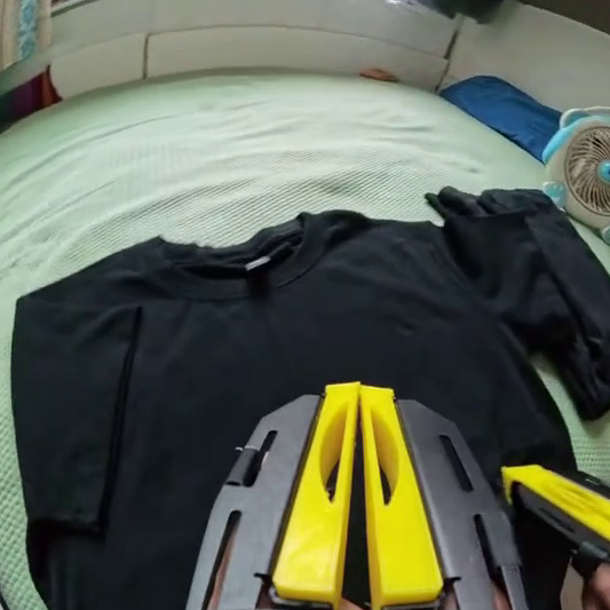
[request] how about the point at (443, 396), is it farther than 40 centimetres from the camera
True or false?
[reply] false
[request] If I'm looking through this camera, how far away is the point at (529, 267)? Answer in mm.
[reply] Somewhere near 378 millimetres.
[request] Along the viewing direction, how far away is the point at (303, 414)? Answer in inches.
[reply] About 4.0 inches.
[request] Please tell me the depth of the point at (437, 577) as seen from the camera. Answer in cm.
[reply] I'd say 4.6 centimetres.
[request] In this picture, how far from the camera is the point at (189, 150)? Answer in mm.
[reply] Its depth is about 637 millimetres.
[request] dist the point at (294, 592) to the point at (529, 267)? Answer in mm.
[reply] Around 466 millimetres.
